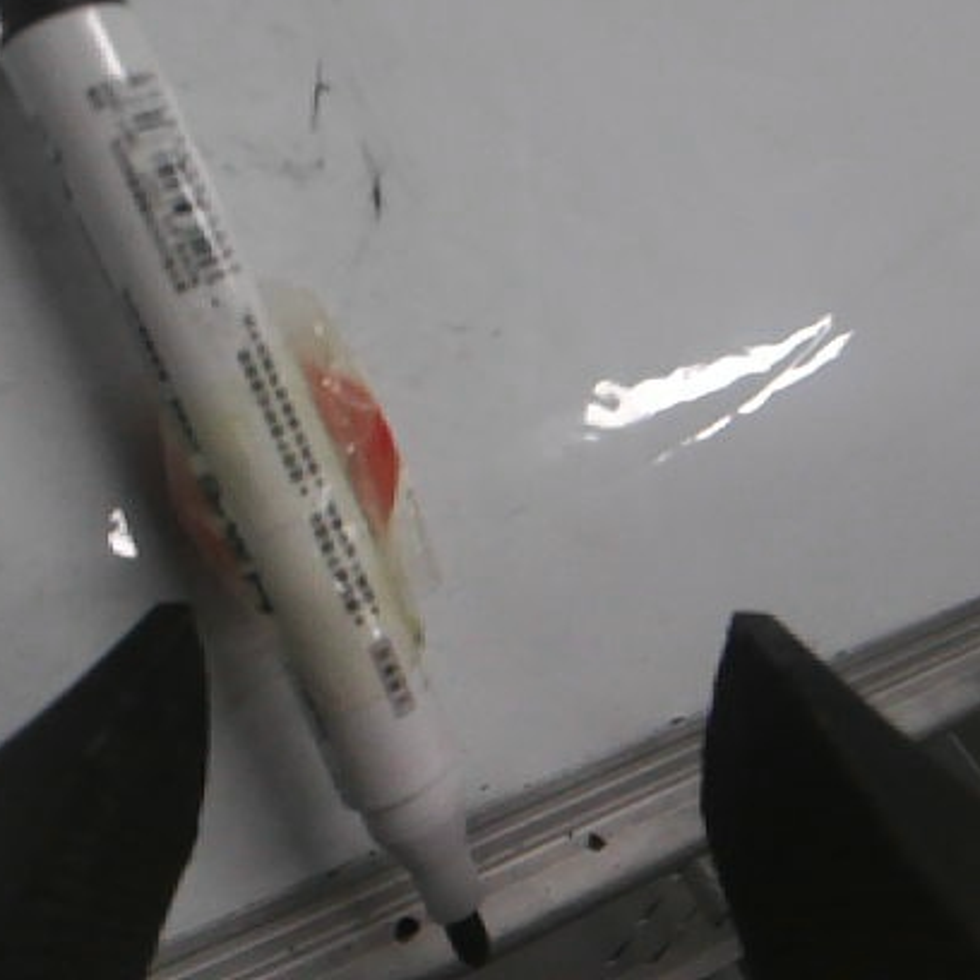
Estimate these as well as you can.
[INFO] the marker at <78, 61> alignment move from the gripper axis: Left by 4.4 cm, up by 5.5 cm
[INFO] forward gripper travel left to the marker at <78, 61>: 4.5 cm
